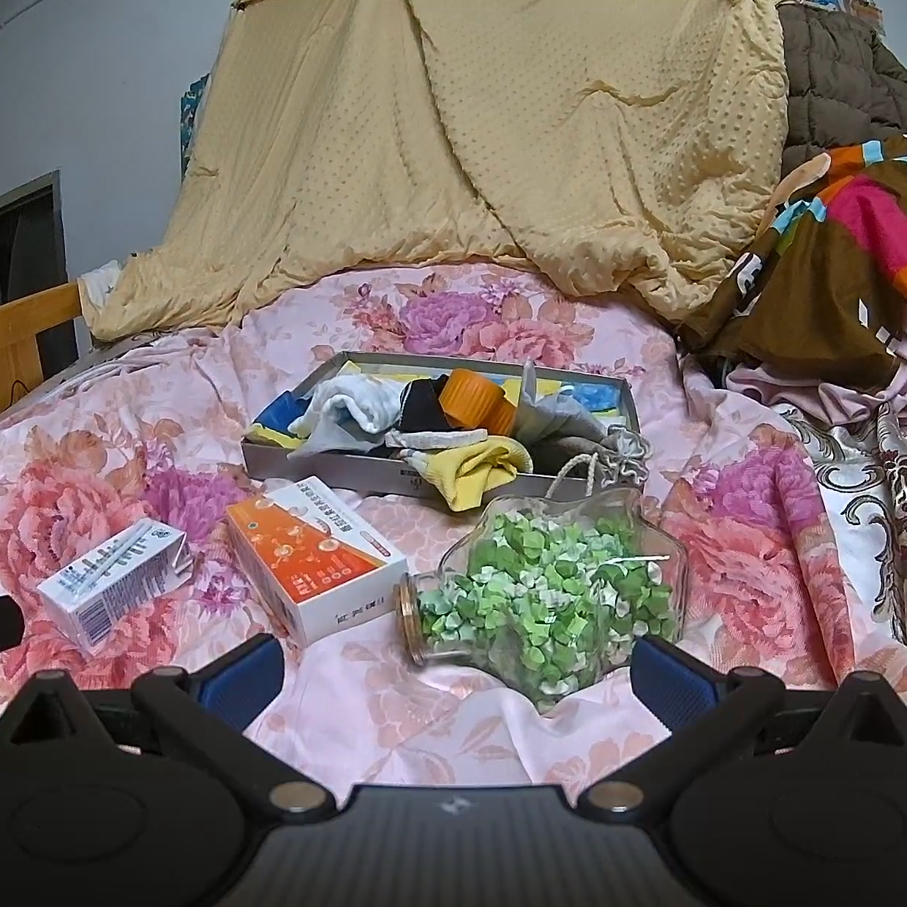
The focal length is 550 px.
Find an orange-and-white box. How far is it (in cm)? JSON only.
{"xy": [320, 557], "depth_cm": 32.4}
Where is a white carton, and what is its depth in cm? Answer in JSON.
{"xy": [111, 585], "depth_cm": 29.9}
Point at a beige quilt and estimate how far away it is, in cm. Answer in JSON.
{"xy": [488, 145], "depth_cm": 78.3}
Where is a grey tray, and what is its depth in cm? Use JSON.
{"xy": [333, 461], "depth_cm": 44.7}
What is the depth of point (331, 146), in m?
0.767
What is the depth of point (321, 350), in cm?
66.7
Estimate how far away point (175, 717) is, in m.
0.070
